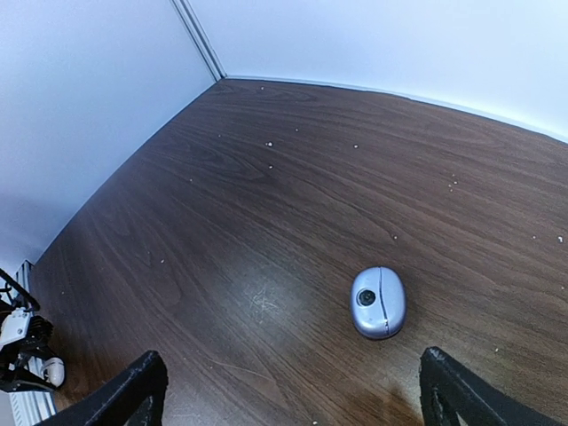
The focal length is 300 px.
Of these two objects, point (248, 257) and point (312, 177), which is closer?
point (248, 257)

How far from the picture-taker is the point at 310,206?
35.6cm

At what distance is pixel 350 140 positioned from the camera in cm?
40.8

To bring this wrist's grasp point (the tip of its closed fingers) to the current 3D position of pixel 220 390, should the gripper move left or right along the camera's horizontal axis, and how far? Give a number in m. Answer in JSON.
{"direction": "left", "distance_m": 0.066}

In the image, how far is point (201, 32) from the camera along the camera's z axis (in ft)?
2.220

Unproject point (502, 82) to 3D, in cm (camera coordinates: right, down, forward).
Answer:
(29.5, -17.7, 31.5)

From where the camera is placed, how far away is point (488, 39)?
28.7 cm

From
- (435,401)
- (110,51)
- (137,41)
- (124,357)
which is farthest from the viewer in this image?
(137,41)

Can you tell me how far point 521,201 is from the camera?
0.260 meters

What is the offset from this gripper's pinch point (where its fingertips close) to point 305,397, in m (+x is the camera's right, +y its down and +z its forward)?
(0.013, 0.104, 0.131)

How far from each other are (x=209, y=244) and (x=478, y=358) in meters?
0.322

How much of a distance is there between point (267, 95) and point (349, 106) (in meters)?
0.192

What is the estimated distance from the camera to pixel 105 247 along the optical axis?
0.452 meters

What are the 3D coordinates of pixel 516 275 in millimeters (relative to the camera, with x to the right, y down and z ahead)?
(212, 60, 219)

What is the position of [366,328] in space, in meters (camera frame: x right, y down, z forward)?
(0.063, 0.095, 0.225)

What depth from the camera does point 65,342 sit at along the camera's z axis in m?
0.347

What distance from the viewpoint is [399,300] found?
0.746 feet

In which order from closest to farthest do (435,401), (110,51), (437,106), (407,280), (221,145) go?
(435,401)
(407,280)
(437,106)
(221,145)
(110,51)

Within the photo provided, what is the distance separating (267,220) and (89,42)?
59.2cm

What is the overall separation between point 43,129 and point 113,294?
437 mm

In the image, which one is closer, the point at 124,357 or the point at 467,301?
the point at 467,301

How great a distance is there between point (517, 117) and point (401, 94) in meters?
0.192

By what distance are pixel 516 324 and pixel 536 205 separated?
0.453ft

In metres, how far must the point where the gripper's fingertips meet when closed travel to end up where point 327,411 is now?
0.165

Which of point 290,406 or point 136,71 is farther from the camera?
point 136,71

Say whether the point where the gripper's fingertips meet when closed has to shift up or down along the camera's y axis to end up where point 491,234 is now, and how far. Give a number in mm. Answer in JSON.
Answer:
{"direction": "up", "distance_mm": 31}

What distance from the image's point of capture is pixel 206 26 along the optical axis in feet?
2.142
